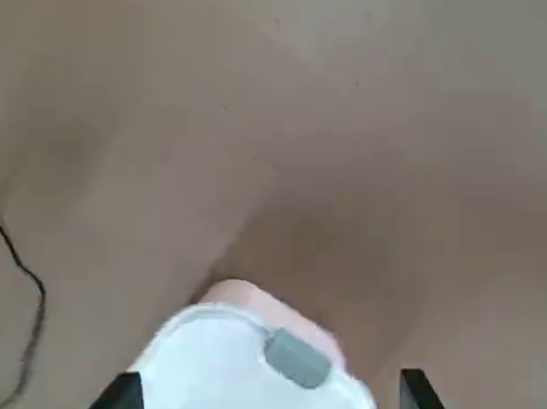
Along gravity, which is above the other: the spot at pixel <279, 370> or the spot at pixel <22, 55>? the spot at pixel <279, 370>
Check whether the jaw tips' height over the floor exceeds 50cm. no
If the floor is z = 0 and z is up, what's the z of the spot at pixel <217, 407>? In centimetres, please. roughly 16.2cm
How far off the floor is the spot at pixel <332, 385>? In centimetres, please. roughly 15.9cm
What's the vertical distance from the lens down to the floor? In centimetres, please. roughly 51.5cm
